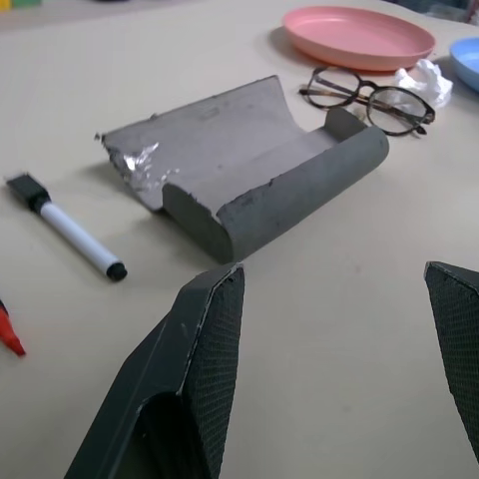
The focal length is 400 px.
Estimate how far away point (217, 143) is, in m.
0.275
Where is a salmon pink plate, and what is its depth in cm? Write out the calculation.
Location: (357, 39)
Edge pixels: (284, 25), (430, 52)
Size in pixels = sqrt((430 - 284)^2 + (52 - 25)^2) = 148 px
Physical size ≈ 18.1 cm
Depth = focal length * physical size / size in pixels = 400 * 18.1 / 148 = 48.9 cm
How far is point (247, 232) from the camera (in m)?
0.197
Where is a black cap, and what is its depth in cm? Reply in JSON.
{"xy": [32, 194], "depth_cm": 21.7}
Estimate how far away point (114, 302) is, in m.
0.177
